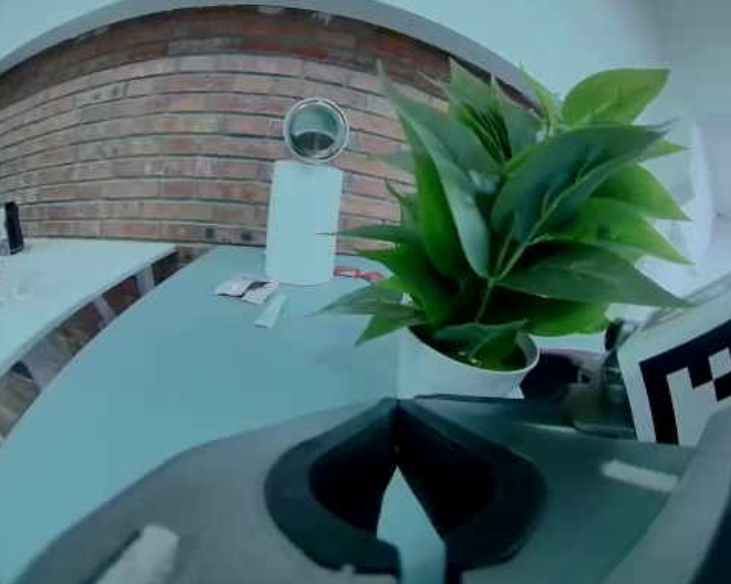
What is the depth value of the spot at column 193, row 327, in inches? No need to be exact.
10 inches
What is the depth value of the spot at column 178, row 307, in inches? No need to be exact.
11 inches
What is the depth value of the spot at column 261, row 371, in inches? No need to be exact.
9 inches
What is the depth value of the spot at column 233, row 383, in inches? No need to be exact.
8 inches
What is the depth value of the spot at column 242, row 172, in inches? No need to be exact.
21 inches
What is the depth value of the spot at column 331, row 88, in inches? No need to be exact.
19 inches
